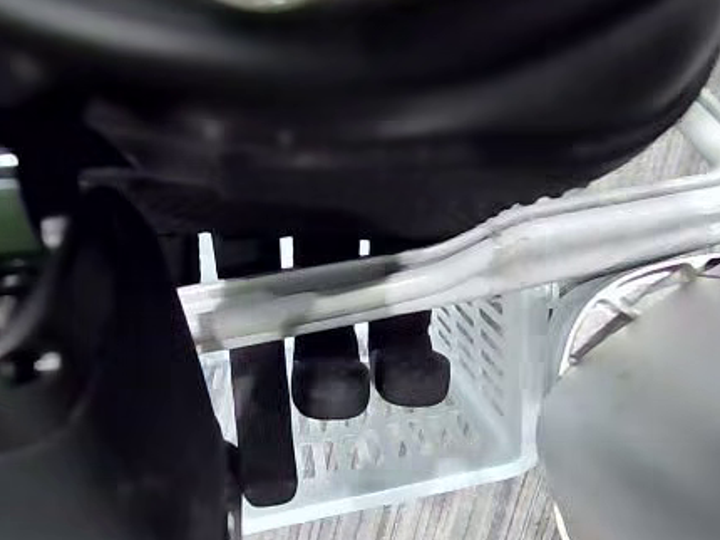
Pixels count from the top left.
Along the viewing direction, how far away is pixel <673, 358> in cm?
About 14.3 centimetres
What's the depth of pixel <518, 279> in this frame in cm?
About 8.9 centimetres
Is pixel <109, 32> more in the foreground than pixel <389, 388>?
Yes
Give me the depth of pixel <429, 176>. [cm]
About 6.4 centimetres
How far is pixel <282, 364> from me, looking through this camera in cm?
About 10.6 centimetres
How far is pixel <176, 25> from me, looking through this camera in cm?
About 4.5 centimetres
